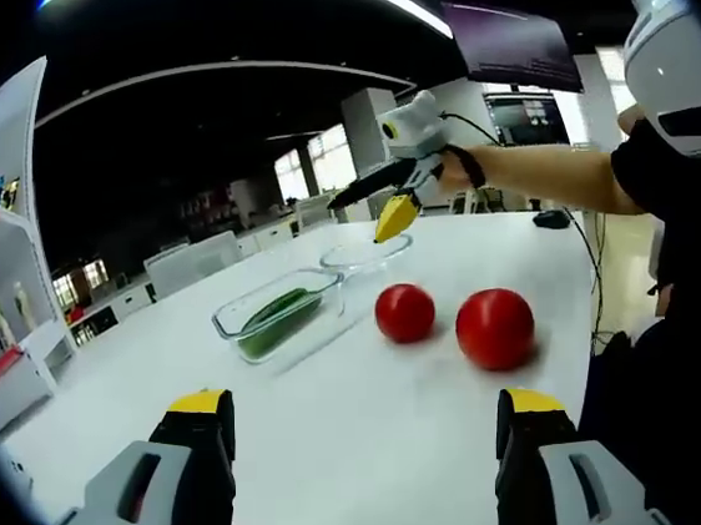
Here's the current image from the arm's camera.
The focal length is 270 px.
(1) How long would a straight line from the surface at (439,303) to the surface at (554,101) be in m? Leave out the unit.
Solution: 1.011
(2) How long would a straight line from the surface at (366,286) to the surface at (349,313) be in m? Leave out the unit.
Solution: 0.095
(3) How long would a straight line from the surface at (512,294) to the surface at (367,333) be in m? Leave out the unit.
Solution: 0.187
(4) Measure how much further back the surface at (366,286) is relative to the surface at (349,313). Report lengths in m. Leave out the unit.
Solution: 0.084
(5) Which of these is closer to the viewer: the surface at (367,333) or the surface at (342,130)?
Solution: surface at (367,333)
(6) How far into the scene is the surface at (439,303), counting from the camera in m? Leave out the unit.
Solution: 0.343
